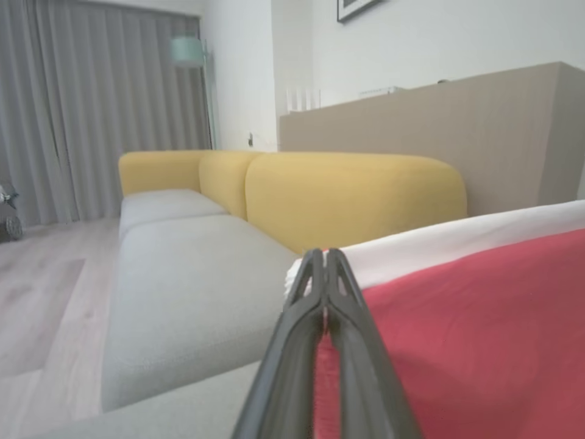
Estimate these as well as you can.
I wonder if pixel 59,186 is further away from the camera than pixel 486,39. Yes.
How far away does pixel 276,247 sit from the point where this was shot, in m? ~1.10 meters.
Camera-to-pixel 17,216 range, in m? ~2.98 meters.
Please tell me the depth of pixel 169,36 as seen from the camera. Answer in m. ~3.36 meters.
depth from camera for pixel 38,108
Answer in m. ~2.96 meters.
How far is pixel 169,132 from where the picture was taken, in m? ~3.50 meters.
